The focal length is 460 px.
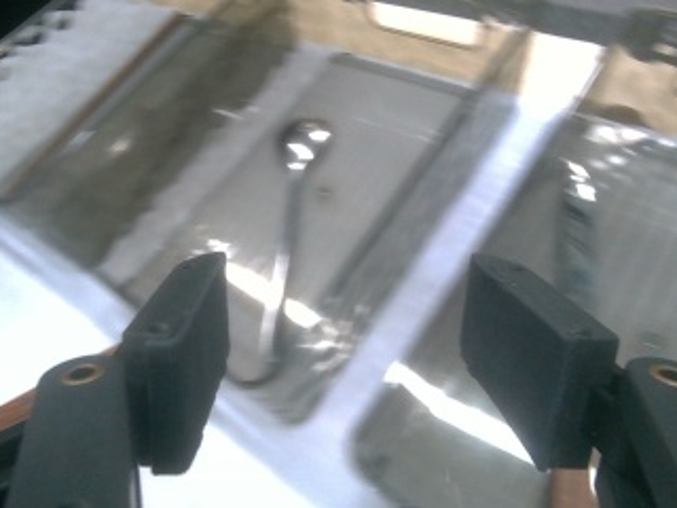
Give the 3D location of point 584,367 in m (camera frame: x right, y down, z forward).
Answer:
(0.036, 0.017, 0.070)

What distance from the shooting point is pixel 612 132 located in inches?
11.63

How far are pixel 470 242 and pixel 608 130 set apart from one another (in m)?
0.118

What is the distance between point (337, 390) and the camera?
0.774ft

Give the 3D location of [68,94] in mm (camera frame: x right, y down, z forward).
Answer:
(-235, -139, 381)

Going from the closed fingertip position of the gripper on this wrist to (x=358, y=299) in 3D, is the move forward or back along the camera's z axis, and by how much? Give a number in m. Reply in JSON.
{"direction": "forward", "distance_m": 0.109}

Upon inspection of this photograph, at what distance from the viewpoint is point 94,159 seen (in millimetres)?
342

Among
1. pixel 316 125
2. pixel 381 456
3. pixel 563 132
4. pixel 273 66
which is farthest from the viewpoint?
pixel 273 66

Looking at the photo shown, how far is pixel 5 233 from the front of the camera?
327mm

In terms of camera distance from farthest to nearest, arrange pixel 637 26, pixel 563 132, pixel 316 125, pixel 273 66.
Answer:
pixel 273 66 → pixel 316 125 → pixel 563 132 → pixel 637 26

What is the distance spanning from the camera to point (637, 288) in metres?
0.244

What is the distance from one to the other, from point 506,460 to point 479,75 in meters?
0.246

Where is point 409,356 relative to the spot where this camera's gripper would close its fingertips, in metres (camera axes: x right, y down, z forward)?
(0.036, 0.046, 0.128)

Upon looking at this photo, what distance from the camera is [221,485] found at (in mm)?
218

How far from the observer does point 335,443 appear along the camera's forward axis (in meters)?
0.223

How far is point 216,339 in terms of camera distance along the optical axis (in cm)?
8.5

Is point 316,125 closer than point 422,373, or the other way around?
point 422,373

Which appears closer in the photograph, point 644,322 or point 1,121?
point 644,322

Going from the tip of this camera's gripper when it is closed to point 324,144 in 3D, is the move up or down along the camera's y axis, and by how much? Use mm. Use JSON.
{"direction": "up", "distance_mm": 83}

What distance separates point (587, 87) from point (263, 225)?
21.8 centimetres

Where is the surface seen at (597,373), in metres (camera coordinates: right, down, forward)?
(0.038, 0.018, 0.071)

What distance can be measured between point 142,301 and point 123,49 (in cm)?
26.5

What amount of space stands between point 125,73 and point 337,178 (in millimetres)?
250

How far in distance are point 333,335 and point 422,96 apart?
19.1 cm

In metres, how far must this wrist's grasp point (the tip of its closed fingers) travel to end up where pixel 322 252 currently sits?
0.167

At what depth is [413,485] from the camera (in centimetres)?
21.0

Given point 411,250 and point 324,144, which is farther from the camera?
point 324,144
